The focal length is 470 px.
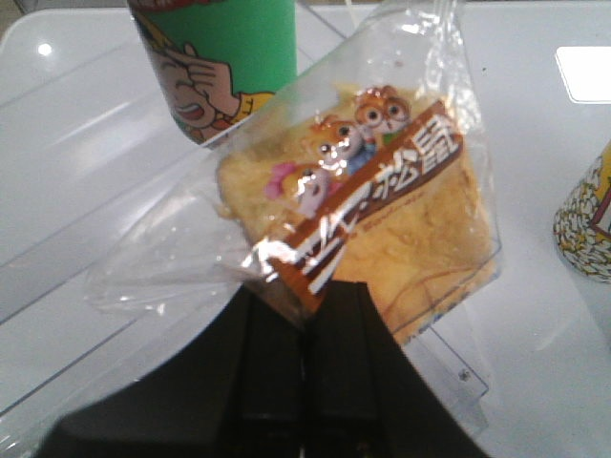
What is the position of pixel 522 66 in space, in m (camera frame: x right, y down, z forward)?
(0.240, -0.157, 0.524)

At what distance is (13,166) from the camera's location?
46.7 centimetres

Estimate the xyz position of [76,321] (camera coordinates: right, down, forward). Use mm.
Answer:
(-188, 93, 387)

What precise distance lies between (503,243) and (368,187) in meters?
0.34

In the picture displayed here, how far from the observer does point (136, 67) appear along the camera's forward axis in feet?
1.76

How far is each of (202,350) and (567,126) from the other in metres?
0.50

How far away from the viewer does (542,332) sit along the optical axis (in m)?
0.38

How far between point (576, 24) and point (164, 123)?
1.606 ft

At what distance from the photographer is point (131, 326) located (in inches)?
15.14

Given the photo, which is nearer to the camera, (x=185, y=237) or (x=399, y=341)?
(x=399, y=341)

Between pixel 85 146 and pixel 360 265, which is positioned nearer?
pixel 360 265

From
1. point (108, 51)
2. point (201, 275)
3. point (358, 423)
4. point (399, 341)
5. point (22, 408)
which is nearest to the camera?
point (358, 423)

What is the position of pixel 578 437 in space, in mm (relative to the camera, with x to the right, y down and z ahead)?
(196, 166, 339)

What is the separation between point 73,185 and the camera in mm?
456

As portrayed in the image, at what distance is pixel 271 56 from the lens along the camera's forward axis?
0.619 feet

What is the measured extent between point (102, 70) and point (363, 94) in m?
0.49

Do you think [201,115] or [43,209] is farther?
[43,209]

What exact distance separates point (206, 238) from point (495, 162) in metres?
0.36

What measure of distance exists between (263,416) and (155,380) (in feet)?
0.06

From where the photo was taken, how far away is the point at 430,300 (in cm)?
13.1

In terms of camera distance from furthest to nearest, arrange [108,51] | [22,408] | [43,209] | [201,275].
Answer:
[108,51] > [43,209] > [22,408] > [201,275]

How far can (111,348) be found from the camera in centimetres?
37.6

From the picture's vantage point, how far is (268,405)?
2.95 inches
